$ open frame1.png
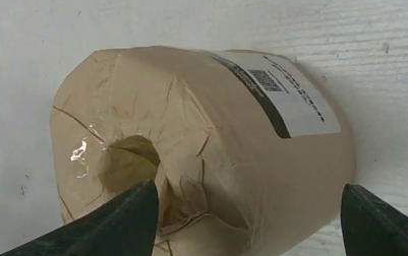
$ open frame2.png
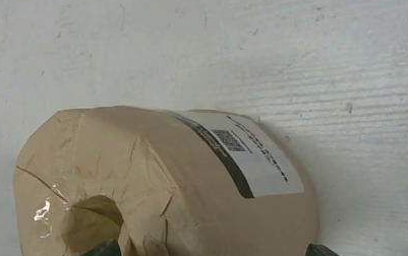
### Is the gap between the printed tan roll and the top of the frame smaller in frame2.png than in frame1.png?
No

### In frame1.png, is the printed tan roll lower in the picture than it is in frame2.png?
No

